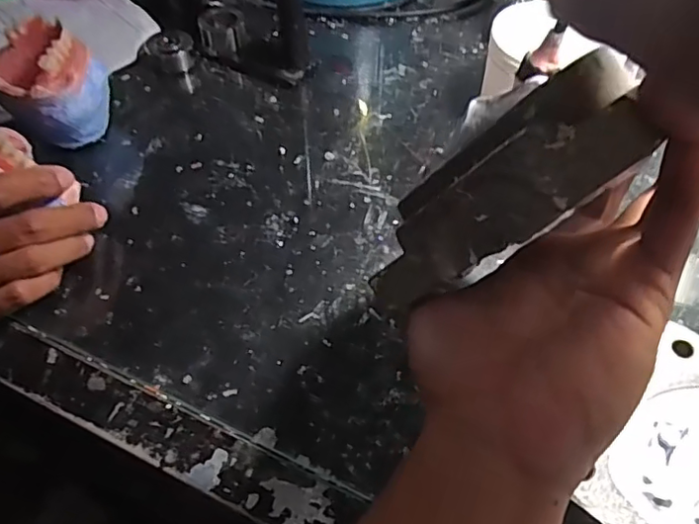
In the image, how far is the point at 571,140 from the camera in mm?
186

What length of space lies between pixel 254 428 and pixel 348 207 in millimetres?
166

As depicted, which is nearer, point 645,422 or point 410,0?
point 645,422

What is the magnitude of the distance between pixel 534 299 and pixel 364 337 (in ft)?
0.42

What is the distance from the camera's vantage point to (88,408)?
30.1cm

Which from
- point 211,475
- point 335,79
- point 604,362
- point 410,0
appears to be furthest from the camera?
point 410,0

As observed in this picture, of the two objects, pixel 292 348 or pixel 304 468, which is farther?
pixel 292 348

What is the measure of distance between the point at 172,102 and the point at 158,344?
22.5cm

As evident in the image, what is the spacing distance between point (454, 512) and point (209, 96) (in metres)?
0.38

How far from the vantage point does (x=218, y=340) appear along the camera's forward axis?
326 millimetres

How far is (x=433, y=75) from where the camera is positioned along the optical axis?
0.49 metres

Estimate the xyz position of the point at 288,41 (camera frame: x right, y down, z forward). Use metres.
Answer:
(-0.044, -0.160, 0.464)

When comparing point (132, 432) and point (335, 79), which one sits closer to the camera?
point (132, 432)

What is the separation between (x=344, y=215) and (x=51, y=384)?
199 millimetres

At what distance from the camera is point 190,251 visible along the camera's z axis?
1.216 feet

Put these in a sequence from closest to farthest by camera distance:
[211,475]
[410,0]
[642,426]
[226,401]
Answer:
[642,426]
[211,475]
[226,401]
[410,0]

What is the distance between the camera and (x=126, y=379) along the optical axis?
1.027 ft

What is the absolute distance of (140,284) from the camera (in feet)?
1.17

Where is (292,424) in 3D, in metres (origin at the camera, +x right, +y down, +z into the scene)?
(-0.029, 0.085, 0.293)

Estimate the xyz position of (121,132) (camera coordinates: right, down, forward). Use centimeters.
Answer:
(-16.4, -8.9, 44.7)

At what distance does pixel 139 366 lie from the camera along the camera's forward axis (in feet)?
1.04

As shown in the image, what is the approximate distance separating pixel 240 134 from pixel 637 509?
0.35 meters

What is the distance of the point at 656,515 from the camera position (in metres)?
0.22
